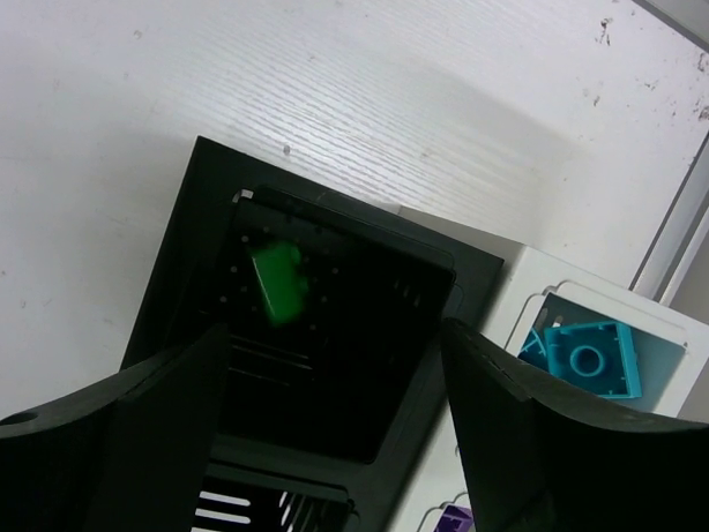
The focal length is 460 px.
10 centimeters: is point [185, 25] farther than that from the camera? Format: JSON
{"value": true}
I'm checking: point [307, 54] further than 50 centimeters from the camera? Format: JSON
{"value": false}
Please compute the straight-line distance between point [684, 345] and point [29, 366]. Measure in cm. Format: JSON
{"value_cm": 32.6}
